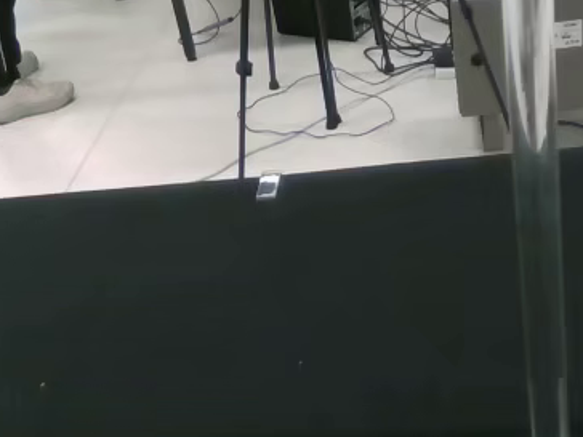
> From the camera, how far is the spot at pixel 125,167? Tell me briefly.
Its depth is about 2685 millimetres.
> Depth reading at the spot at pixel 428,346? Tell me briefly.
The camera is 648 millimetres from the spot at pixel 428,346.
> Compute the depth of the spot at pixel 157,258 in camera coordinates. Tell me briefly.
Looks like 802 millimetres.
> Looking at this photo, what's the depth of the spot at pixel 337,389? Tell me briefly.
Estimated at 626 millimetres.
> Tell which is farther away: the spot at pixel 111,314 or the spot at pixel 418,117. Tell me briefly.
Looks like the spot at pixel 418,117.
